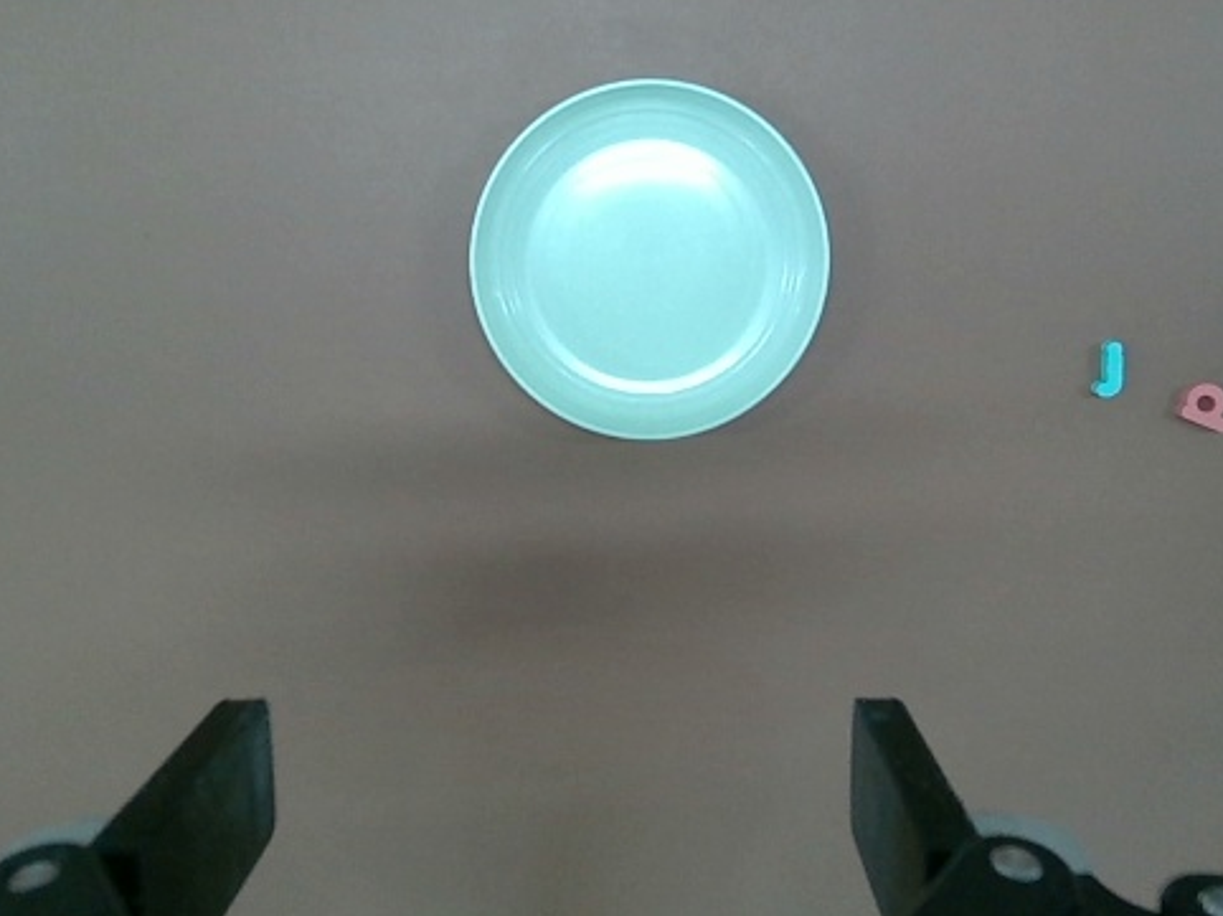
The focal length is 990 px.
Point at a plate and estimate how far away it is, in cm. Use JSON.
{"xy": [650, 229], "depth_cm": 55.8}
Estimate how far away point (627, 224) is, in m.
0.558
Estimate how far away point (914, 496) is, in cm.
58.8
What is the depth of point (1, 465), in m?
0.567
